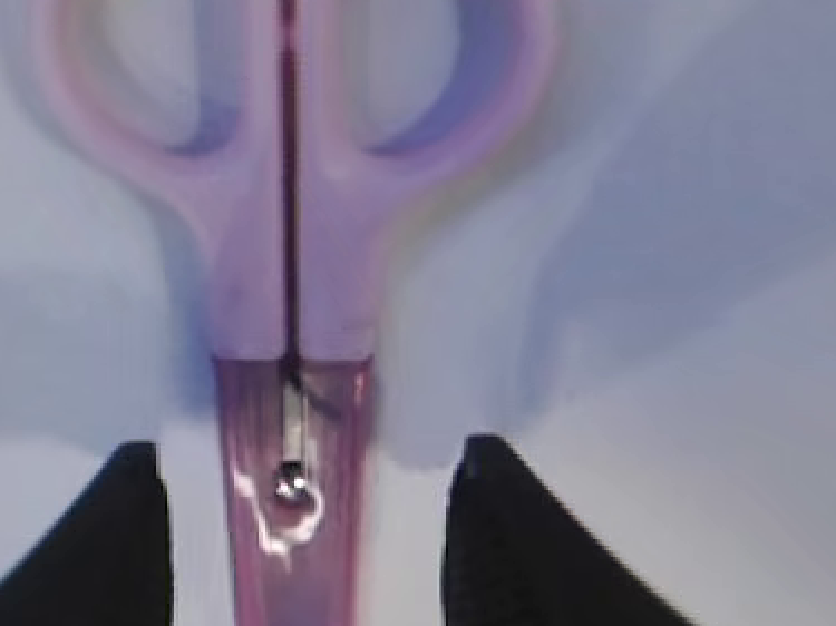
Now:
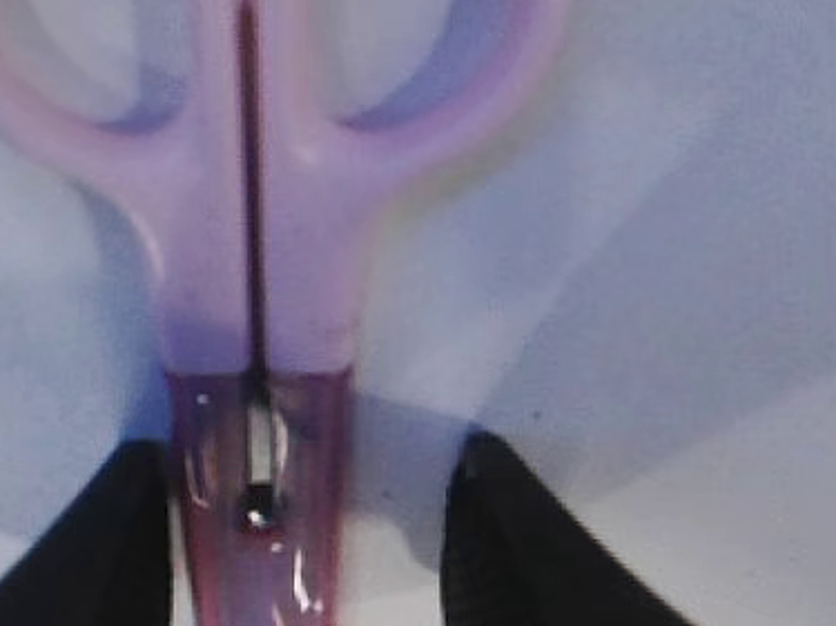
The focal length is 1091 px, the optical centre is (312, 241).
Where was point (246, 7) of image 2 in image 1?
[288, 53]
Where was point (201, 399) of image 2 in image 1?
[242, 381]
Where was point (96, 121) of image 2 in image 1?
[164, 144]
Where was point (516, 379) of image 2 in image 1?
[514, 373]
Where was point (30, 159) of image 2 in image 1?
[108, 175]
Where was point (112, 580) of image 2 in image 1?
on the gripper
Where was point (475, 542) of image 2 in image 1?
on the gripper
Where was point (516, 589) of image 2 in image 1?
on the gripper
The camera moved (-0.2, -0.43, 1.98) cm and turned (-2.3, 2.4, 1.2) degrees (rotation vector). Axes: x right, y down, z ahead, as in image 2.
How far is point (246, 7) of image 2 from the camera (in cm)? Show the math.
Match in image 1: (288, 53)
Lens distortion: small
With the camera's turn undone = (288, 53) rotated by (2.3, -2.4, -1.2) degrees = (237, 8)
Shift in x = 237 - 246 = -9 px, too small to triangulate
Depth ≈ 9.3 cm
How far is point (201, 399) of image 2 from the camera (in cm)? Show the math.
Match in image 1: (242, 381)
Lens distortion: small
With the camera's turn undone = (242, 381) rotated by (2.3, -2.4, -1.2) degrees = (199, 339)
Shift in y = 339 - 399 = -60 px
Pixels from centre = 339 - 241 = 98 px
Depth = (focal length · move down - pixels from centre · move ahead) / shift = (1091 · (-0.43) - 98 · 1.98) / (-60) = (-469.13 - 194.04) / (-60) = -663.17 / (-60) = 11.1 cm
